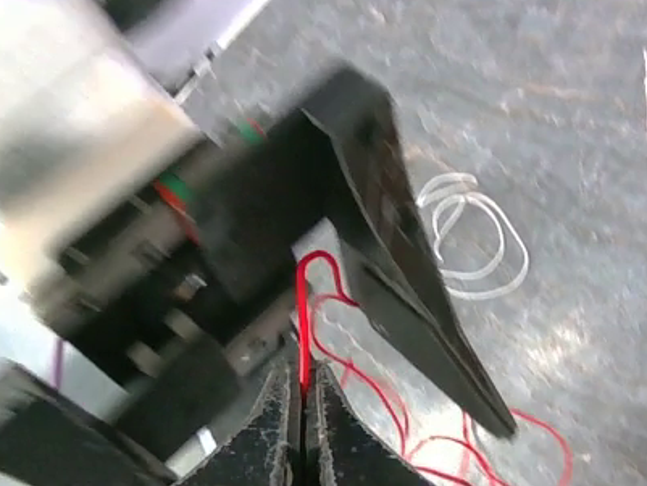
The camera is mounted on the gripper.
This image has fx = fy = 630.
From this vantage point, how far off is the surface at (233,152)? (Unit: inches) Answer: 6.3
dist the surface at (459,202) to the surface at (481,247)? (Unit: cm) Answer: 4.3
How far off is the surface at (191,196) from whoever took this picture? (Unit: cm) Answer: 15.5
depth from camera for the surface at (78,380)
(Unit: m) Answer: 0.626
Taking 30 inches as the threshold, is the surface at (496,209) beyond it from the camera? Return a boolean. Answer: false
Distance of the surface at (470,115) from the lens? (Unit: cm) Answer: 51.3
